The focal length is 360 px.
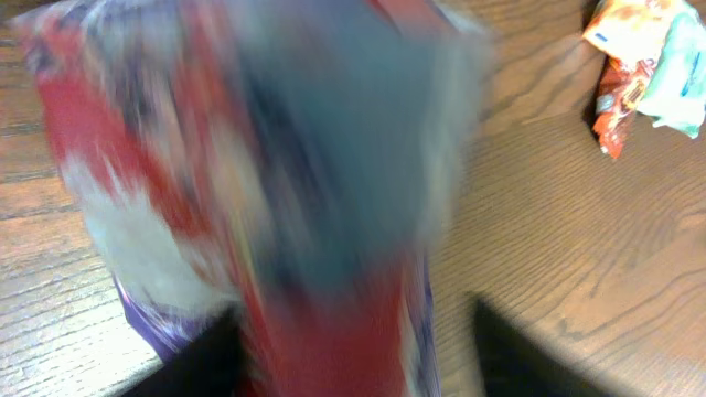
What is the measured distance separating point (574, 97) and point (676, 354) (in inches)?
13.99

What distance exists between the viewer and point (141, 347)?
0.164 m

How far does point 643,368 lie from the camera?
1.269ft

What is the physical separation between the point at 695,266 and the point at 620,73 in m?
0.291

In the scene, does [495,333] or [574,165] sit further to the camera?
[574,165]

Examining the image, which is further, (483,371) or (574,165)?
(574,165)

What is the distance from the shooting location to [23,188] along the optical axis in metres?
0.142

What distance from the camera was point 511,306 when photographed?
0.920 feet

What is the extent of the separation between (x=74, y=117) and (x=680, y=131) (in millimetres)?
540

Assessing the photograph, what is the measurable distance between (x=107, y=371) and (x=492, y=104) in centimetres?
27.6

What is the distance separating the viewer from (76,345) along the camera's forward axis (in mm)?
153

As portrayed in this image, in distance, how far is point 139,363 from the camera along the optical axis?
16.4cm

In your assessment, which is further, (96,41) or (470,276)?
(470,276)

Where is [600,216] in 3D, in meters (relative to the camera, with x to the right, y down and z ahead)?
(0.235, 0.018, 0.332)

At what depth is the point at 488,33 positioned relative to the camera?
25.4cm

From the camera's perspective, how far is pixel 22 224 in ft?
0.468

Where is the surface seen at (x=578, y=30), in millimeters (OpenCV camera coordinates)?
(195, -142, 302)

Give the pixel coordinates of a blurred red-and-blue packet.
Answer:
(276, 165)
